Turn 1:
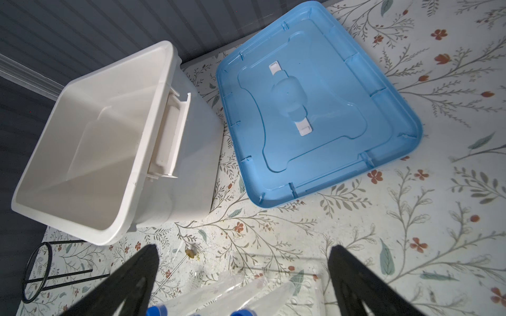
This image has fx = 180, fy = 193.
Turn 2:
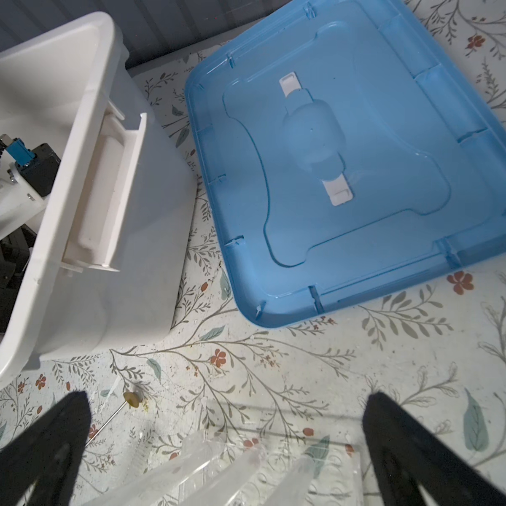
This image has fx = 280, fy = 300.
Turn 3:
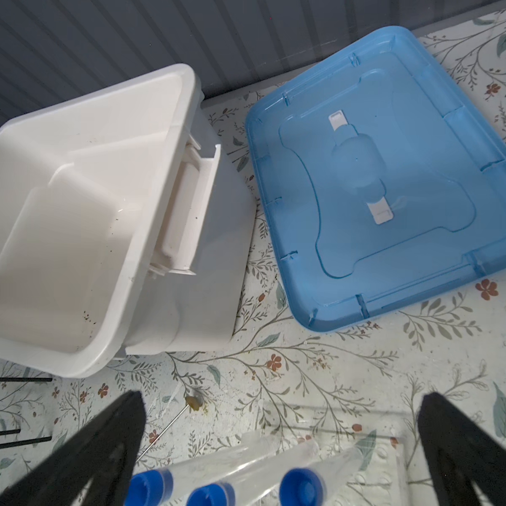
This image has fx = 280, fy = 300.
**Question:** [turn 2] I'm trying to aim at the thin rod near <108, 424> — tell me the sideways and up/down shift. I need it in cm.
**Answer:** 12.2 to the left and 20.5 down

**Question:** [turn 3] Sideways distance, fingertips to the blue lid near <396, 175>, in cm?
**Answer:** 13.0 to the right

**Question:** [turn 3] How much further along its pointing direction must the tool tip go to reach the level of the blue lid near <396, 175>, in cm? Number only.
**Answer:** 24.8

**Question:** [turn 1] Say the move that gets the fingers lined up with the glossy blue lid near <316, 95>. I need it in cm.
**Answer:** 12.5 to the right and 3.5 up

